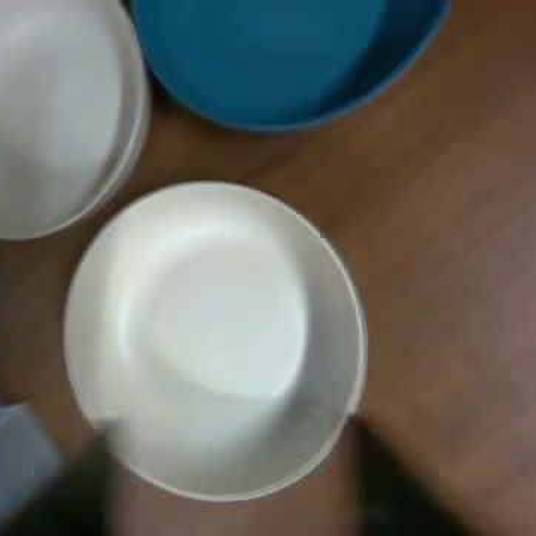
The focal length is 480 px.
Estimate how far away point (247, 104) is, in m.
0.347
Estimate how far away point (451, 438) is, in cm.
30.7
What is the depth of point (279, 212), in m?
0.332
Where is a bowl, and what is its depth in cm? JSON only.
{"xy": [216, 329], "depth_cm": 35.6}
